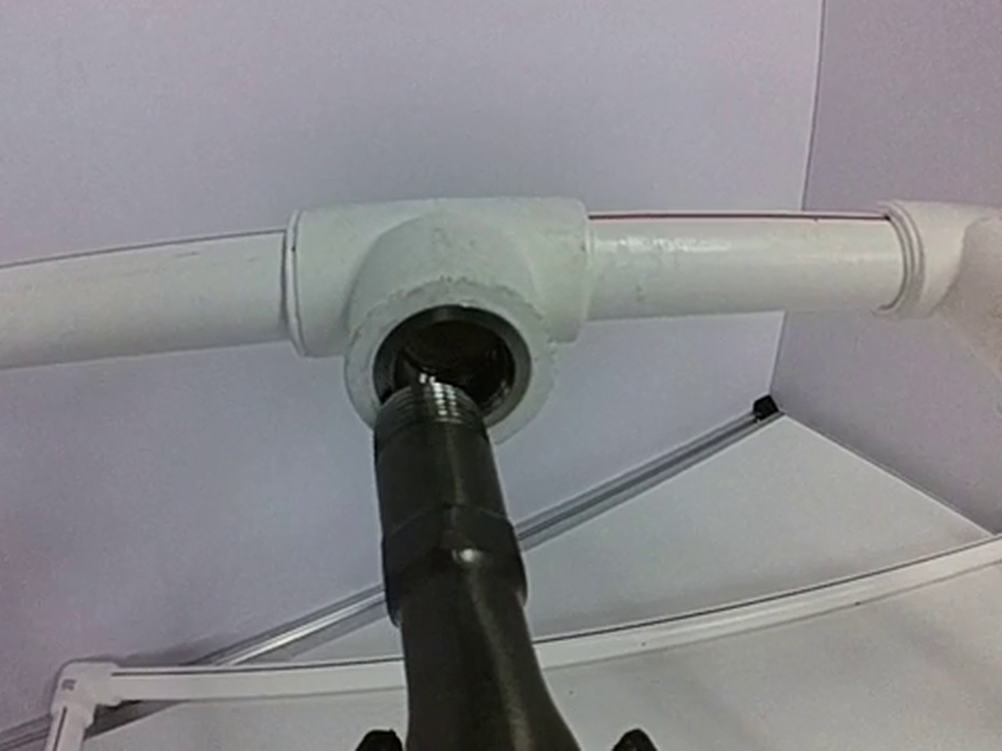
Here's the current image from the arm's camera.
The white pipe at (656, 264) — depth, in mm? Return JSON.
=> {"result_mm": 153}
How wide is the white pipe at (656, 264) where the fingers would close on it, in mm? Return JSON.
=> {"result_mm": 22}
